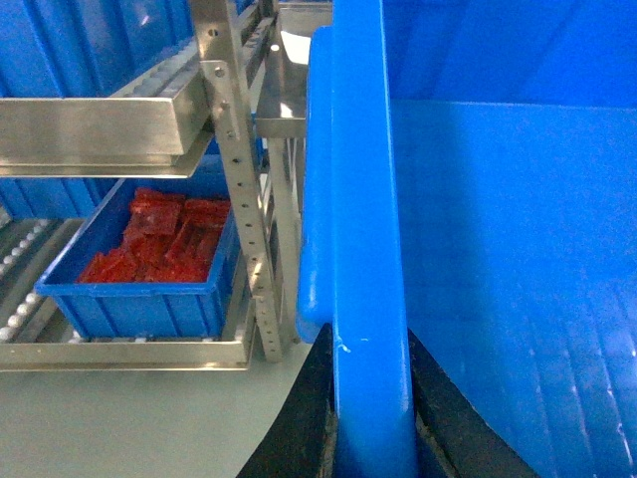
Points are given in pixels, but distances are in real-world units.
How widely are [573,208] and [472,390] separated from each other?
0.478ft

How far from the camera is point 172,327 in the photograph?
3.013ft

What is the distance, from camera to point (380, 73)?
107 millimetres

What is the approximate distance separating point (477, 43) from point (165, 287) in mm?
742

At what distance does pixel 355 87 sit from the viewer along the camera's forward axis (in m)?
0.104

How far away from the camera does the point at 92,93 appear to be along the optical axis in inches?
20.25

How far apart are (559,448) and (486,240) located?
125 millimetres

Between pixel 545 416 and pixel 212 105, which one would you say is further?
pixel 212 105

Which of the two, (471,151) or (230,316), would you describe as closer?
(471,151)

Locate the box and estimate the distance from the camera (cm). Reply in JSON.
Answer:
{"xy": [372, 250], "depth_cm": 8.6}

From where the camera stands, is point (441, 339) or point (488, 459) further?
point (441, 339)

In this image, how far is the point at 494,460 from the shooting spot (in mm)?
62

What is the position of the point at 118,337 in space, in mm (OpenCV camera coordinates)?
(-479, 204, 921)

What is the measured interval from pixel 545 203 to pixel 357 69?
22.4cm

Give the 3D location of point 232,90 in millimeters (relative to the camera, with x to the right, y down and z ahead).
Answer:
(-130, -217, 549)

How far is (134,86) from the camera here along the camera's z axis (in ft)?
1.632

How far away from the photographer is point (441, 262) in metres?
0.251

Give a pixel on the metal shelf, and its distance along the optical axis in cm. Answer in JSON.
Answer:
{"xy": [223, 130], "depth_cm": 59.7}

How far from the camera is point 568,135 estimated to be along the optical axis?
301 millimetres
